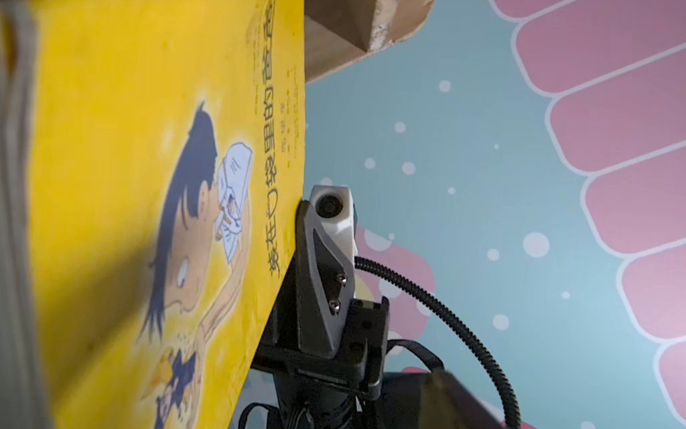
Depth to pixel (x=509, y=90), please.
Around 26.5 inches.
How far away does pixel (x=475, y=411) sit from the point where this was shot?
Around 3.7 inches.
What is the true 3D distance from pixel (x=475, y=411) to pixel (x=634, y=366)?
Around 28.2 inches.
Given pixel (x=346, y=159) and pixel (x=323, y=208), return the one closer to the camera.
Pixel (x=323, y=208).
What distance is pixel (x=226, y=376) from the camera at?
Around 5.5 inches.
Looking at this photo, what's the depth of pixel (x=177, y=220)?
Around 3.4 inches.
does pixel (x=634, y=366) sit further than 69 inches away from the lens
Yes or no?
No.
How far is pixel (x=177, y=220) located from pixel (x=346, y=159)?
Around 24.0 inches.
